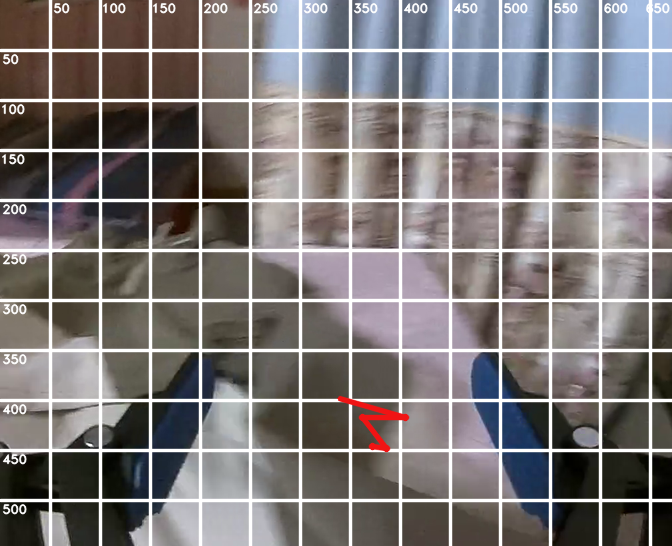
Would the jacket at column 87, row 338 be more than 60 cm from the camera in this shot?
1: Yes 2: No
2
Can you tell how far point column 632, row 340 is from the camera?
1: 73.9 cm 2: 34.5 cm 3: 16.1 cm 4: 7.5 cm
1
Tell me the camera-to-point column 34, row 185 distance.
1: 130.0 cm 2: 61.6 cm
1
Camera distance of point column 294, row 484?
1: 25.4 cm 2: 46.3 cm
1
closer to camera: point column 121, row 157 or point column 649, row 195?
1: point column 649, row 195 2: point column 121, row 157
1
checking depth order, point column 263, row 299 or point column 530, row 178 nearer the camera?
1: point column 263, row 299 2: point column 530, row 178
1
